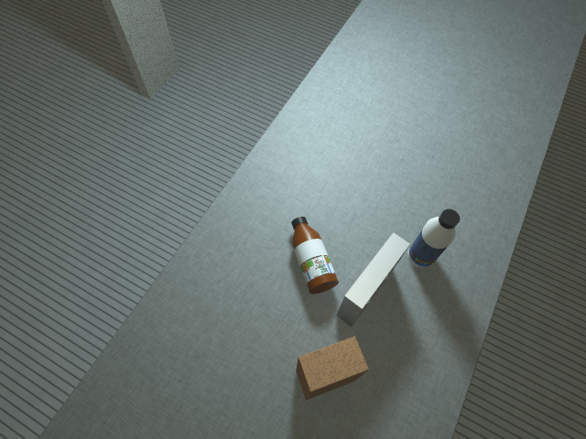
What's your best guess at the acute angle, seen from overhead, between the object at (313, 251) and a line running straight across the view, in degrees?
71 degrees

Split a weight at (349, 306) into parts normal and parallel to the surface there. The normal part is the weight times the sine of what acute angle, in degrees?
0 degrees

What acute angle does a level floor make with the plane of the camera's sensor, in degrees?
27 degrees

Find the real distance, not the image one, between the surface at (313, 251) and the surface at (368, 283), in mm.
132 mm

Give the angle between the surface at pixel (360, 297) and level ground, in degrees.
0 degrees

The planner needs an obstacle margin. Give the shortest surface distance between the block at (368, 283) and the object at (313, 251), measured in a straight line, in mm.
30 mm

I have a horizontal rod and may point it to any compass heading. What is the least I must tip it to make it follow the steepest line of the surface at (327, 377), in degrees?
0 degrees

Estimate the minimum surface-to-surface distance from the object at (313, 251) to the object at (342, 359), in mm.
115 mm

